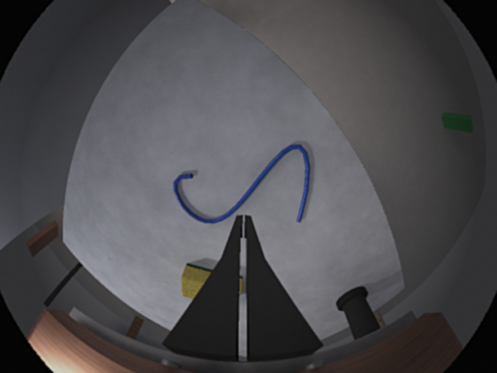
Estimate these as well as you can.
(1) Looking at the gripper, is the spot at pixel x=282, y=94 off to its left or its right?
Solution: Should be right.
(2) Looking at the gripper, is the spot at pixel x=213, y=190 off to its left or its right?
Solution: Should be left.
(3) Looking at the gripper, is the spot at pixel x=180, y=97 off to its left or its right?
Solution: Should be left.
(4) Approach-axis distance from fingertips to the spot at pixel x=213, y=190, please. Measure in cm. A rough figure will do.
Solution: Something like 10 cm.
